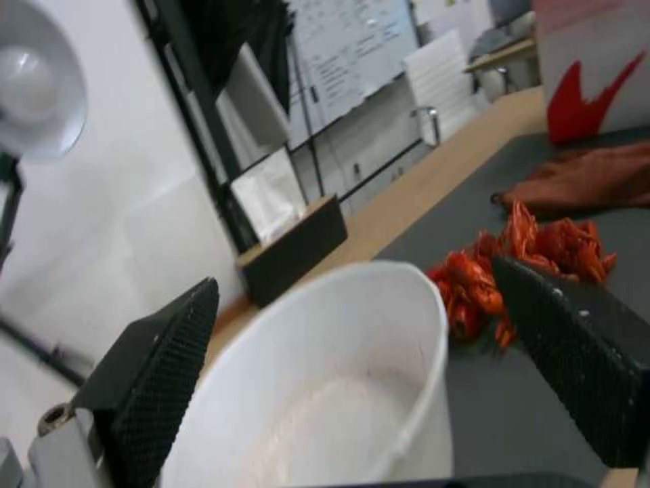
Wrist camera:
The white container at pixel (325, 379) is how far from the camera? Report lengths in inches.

15.0

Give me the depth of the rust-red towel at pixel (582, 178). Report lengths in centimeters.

40.3

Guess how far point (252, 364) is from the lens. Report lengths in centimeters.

36.1

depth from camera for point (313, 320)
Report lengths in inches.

15.1

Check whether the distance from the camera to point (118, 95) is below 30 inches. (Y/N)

Y

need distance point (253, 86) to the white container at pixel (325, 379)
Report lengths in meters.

1.111

